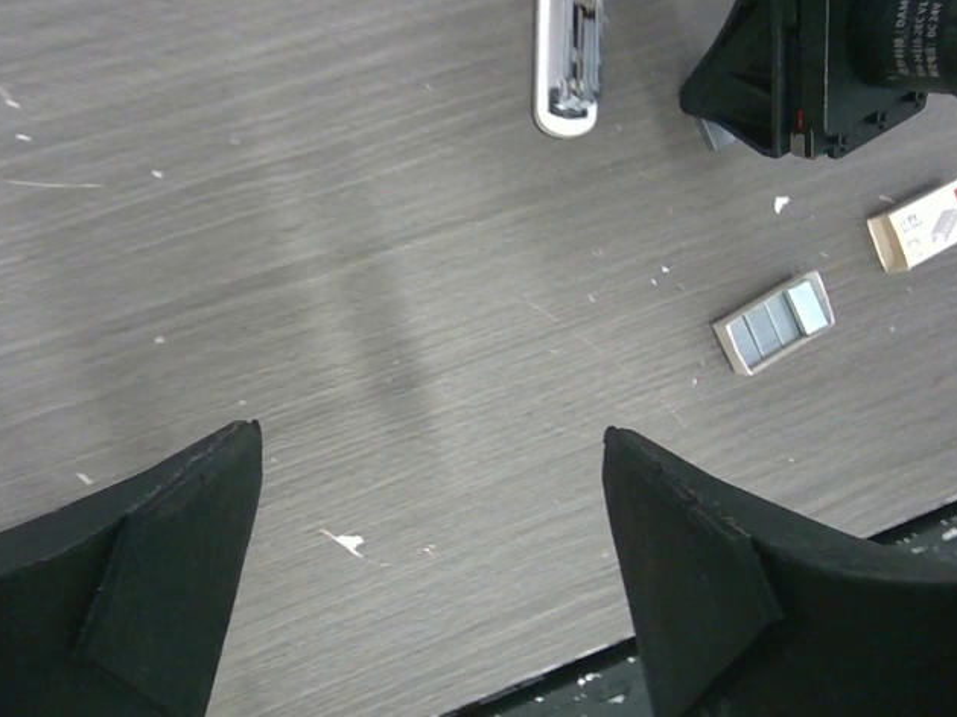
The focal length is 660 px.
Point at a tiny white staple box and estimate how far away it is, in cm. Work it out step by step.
Location: (936, 221)
Edges: (915, 199), (939, 252)
Size in pixels = sqrt((939 - 915)^2 + (252 - 199)^2) = 58 px
Real size ≈ 3.1 cm
Distance = focal length * real size / size in pixels = 660 * 3.1 / 58 = 35.3 cm
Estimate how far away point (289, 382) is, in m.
0.30
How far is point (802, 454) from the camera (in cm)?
35.2
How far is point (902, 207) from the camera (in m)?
0.34
